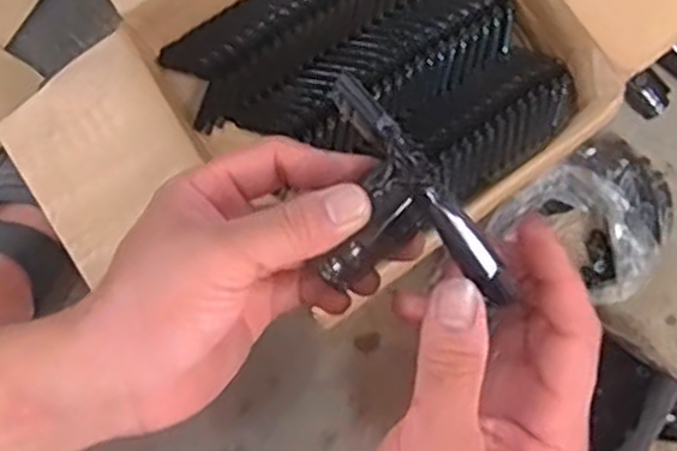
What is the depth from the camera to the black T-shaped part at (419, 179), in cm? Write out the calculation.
Opposite edges: (337, 79), (508, 306)
True size across the view ≈ 12.2 cm
Apparent size = √((508 - 337)² + (306 - 79)²) = 284 px
Focal length ≈ 830 px
Distance = focal length × true size / apparent size = 830 × 12.2 / 284 = 35.7 cm
